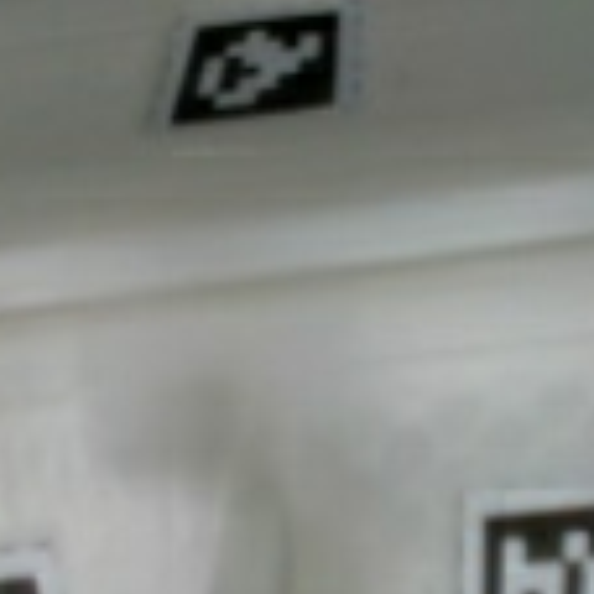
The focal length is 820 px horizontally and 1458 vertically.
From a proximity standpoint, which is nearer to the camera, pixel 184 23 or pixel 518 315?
pixel 518 315

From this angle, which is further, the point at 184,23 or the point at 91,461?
the point at 184,23

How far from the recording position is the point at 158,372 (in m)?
0.091

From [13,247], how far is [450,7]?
5.8cm

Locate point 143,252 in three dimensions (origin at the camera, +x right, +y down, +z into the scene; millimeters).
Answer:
(-15, -2, 86)

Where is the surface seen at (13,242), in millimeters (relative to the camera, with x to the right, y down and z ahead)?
(-28, -3, 87)

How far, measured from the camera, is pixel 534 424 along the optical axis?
89 millimetres

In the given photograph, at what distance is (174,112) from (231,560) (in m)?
0.031

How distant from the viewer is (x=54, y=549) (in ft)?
0.323

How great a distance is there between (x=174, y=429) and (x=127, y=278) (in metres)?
0.012

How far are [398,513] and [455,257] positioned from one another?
2.0 centimetres

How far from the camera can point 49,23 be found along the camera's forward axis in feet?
0.405

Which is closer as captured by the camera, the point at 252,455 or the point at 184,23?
the point at 252,455

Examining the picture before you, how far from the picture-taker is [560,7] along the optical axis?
106mm

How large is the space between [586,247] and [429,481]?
0.90 inches

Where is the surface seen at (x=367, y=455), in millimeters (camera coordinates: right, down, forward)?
(8, 10, 92)

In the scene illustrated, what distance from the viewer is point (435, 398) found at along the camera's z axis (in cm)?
8.9

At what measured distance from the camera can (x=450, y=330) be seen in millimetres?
87

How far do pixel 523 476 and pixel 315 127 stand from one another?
0.033 m

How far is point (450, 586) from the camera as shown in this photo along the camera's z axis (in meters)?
0.097

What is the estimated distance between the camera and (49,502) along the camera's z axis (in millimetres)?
97
